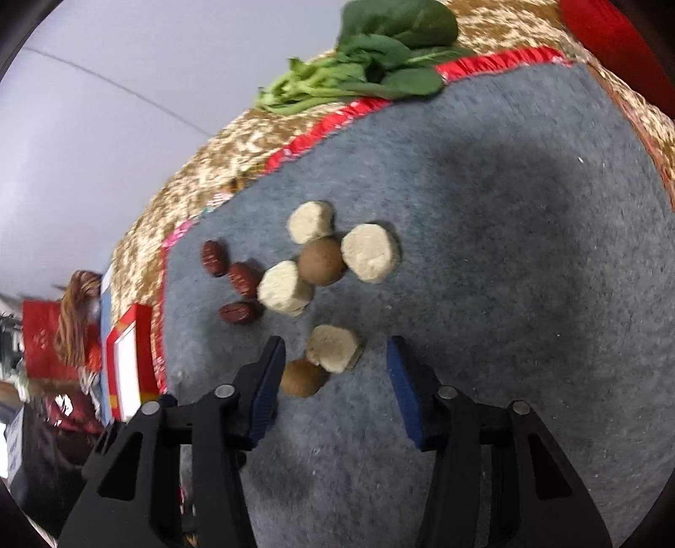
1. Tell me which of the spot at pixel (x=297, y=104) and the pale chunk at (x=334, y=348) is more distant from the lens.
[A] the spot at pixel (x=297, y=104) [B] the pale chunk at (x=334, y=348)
[A]
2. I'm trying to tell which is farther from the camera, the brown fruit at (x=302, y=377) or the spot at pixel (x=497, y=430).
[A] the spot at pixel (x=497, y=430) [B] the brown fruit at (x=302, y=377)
[B]
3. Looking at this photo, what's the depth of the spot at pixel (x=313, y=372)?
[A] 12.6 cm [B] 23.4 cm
[A]
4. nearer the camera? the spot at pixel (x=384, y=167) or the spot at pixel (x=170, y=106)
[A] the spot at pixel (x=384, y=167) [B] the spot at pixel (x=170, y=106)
[A]
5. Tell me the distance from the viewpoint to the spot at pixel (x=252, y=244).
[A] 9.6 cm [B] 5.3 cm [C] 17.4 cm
[C]
